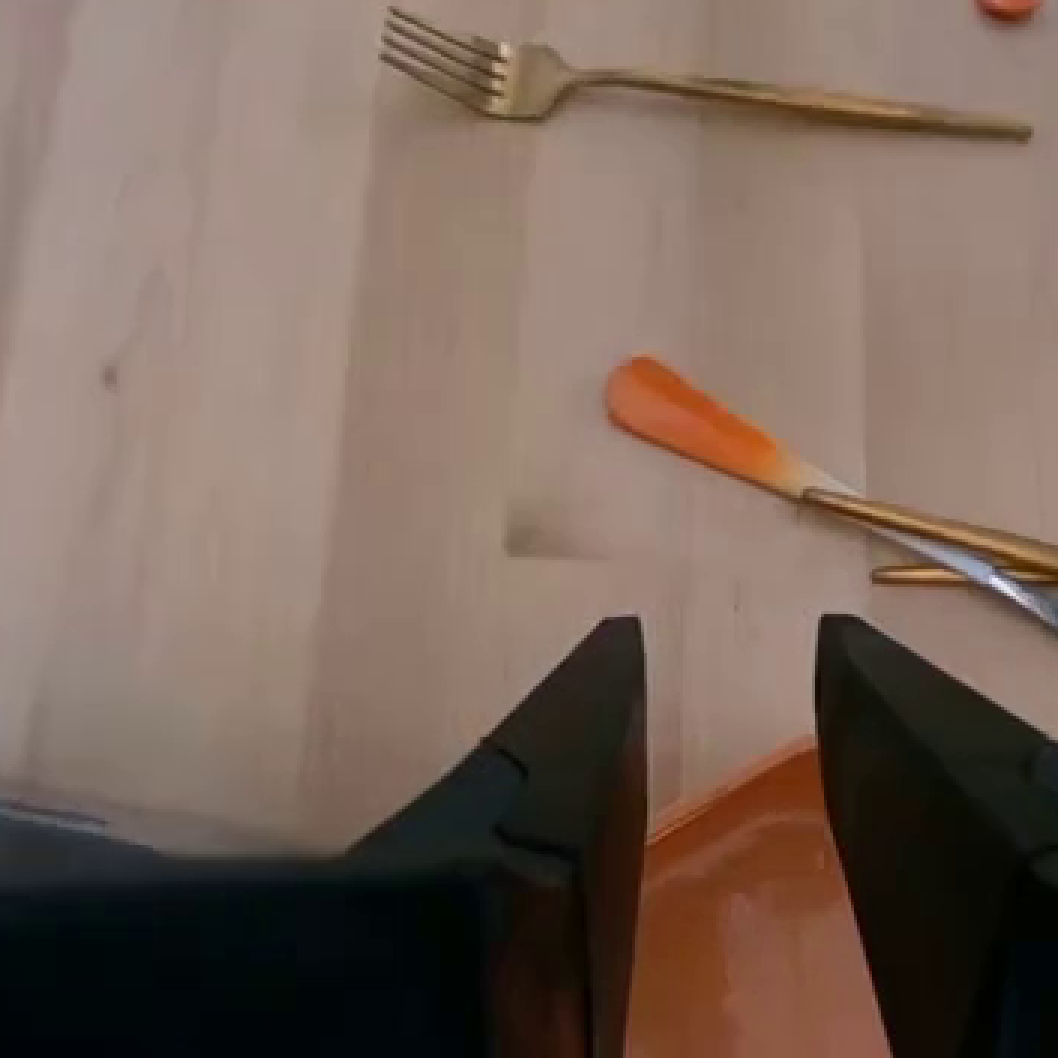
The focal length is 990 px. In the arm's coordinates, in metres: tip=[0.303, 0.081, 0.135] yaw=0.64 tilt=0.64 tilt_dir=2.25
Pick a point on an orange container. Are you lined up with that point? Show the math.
Orange container: pixel (747, 969)
Where the gripper would land if lowered vertically: (685, 750)
Error right in the picture ≈ 0.015 m
Error up in the picture ≈ -0.051 m
Picture right, in the arm's axes = (cos(yaw), sin(yaw)) = (cos(0.64), sin(0.64)) = (0.802, 0.597)
Picture up, in the arm's axes = (-sin(yaw), cos(yaw)) = (-0.597, 0.802)
Move = error right × picture right + error up × picture up = 0.015 × (0.802, 0.597) + (-0.051) × (-0.597, 0.802) = (0.042, -0.032) m
Goal = tip + move = (0.303, 0.081) + (0.042, -0.032) = (0.345, 0.049) m
Distance to move = √(0.042² + (-0.032)²) = 0.053 m
Lined up (within 0.02 m)? 0.053 ≥ 0.02, so no
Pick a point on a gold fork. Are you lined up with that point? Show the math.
Gold fork: pixel (508, 82)
Where the gripper would land if lowered vertically: (685, 750)
Error right in the picture ≈ -0.049 m
Error up in the picture ≈ 0.189 m
Picture right, in the arm's axes = (cos(yaw), sin(yaw)) = (cos(0.64), sin(0.64)) = (0.802, 0.597)
Picture up, in the arm's axes = (-sin(yaw), cos(yaw)) = (-0.597, 0.802)
Move = error right × picture right + error up × picture up = -0.049 × (0.802, 0.597) + 0.189 × (-0.597, 0.802) = (-0.152, 0.122) m
Goal = tip + move = (0.303, 0.081) + (-0.152, 0.122) = (0.151, 0.203) m
Distance to move = √((-0.152)² + 0.122²) = 0.195 m
Lined up (within 0.02 m)? 0.195 ≥ 0.02, so no
